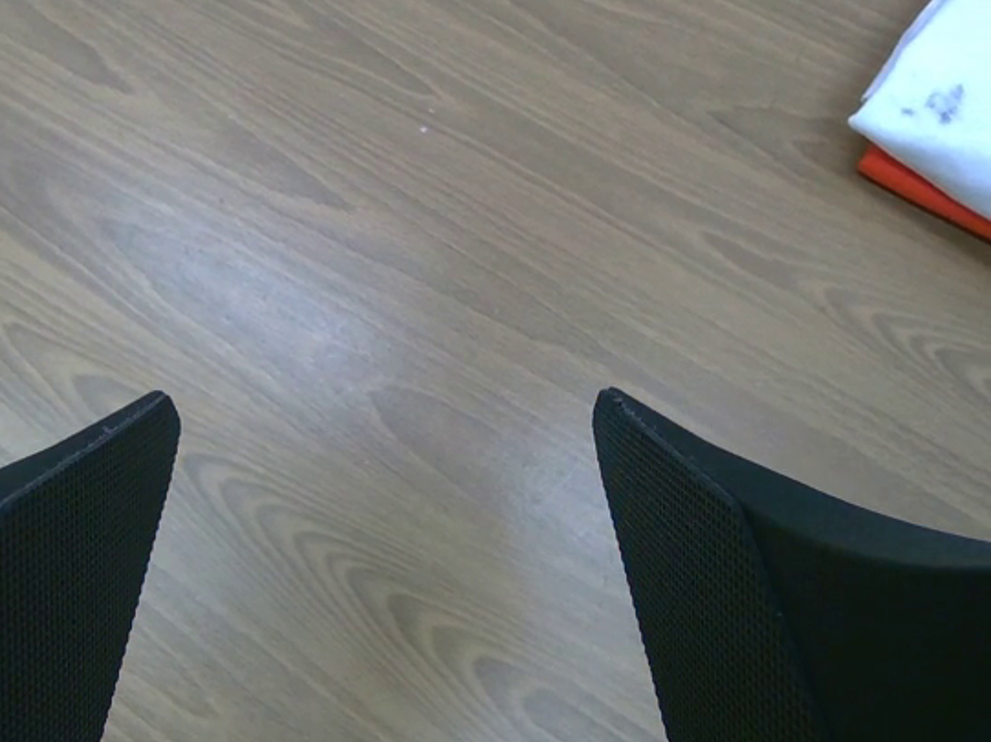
how far r the fingers from the cloth at (927, 101)
[cm]
27.7
